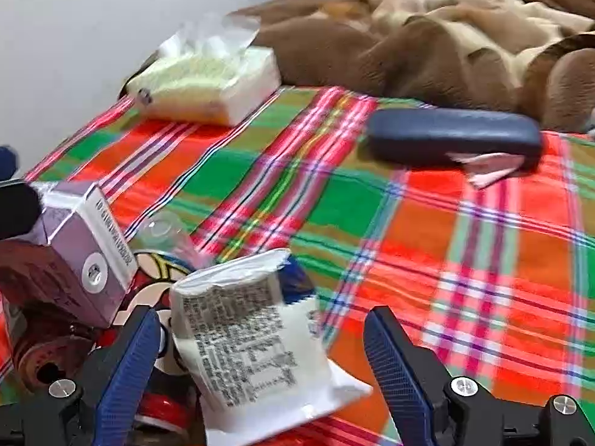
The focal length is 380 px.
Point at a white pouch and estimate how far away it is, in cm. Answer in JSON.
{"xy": [260, 352], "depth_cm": 12.1}
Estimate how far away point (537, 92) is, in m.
0.338
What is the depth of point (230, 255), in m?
0.228
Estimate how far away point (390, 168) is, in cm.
25.8
